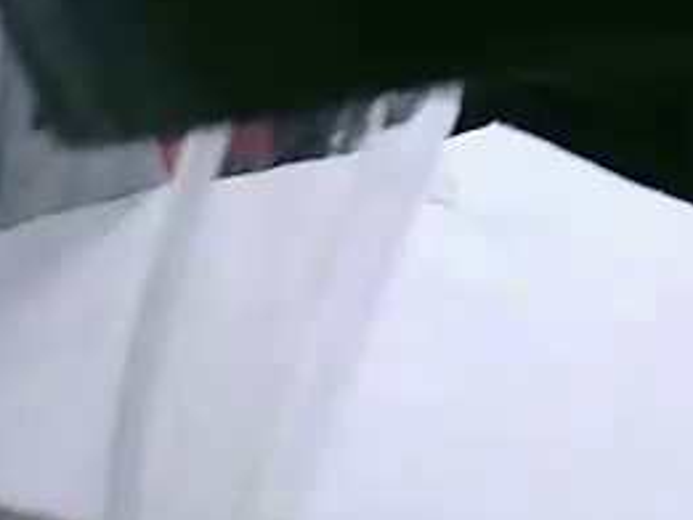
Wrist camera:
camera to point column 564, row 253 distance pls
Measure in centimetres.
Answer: Depth: 63.4 centimetres.
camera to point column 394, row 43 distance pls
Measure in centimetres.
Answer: Depth: 7.4 centimetres.
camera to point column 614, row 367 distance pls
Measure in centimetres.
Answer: Depth: 51.5 centimetres.
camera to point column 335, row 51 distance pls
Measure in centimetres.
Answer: Depth: 7.7 centimetres.
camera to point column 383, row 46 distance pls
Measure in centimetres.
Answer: Depth: 7.5 centimetres.
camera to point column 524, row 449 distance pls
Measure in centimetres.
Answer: Depth: 44.5 centimetres.
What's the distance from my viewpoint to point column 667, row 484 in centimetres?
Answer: About 43.1 centimetres.
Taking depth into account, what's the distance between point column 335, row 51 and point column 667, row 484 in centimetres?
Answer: 38.5 centimetres or so.
